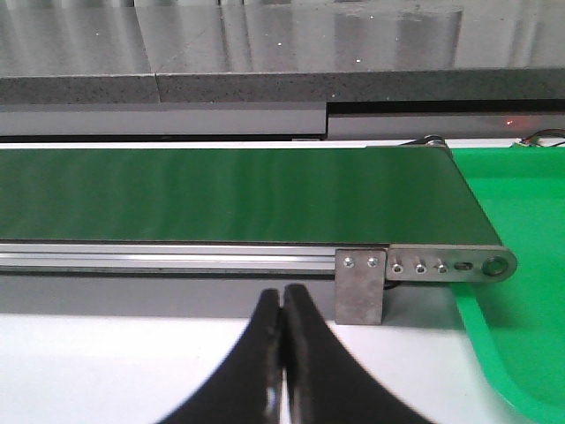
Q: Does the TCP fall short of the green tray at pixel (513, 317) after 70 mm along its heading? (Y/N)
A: Y.
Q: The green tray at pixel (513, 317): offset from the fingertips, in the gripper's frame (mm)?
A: Right by 164 mm; down by 118 mm; forward by 171 mm.
